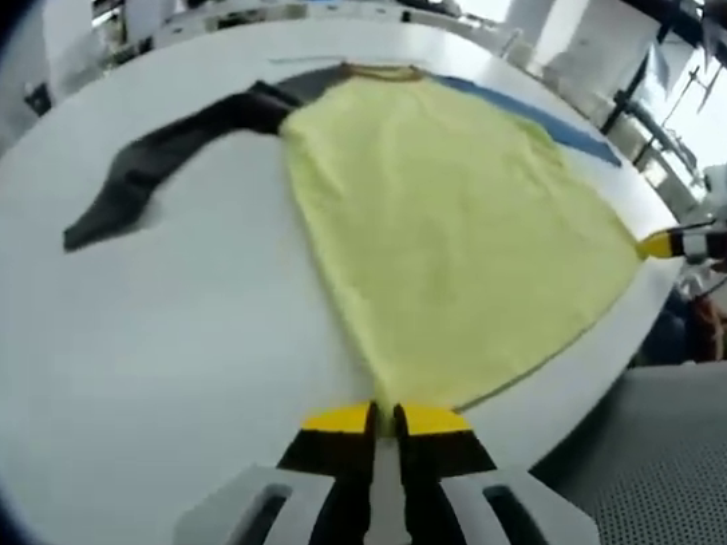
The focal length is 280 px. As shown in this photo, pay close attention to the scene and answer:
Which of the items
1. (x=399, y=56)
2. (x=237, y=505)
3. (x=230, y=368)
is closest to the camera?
(x=237, y=505)

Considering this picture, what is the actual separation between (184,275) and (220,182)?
0.082 metres

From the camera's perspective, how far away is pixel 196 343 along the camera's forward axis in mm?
130

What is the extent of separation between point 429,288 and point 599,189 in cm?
33.0

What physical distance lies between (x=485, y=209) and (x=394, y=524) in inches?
8.61

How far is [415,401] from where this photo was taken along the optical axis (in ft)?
0.419

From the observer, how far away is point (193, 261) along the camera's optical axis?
0.508 ft

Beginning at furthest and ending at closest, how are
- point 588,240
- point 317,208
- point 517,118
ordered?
point 517,118 → point 588,240 → point 317,208

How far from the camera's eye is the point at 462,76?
41.2cm

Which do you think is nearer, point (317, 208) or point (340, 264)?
point (340, 264)

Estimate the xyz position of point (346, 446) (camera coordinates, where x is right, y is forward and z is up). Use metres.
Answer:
(-0.006, 0.077, -0.054)

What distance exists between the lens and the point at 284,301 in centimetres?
14.9

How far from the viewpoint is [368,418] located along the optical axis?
0.323ft

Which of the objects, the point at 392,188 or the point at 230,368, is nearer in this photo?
the point at 230,368

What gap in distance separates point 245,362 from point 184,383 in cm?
3.8

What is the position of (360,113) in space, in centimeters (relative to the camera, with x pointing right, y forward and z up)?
(-0.5, 26.0, 16.3)

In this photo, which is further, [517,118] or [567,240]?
[517,118]

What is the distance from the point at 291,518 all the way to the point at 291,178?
203 mm

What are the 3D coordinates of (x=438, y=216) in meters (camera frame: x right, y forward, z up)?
(0.053, 0.194, 0.040)

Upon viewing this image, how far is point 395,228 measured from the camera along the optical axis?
0.602 feet

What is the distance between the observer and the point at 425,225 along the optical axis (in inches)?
7.39

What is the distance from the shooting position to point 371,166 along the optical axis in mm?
215

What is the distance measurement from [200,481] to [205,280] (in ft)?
0.365
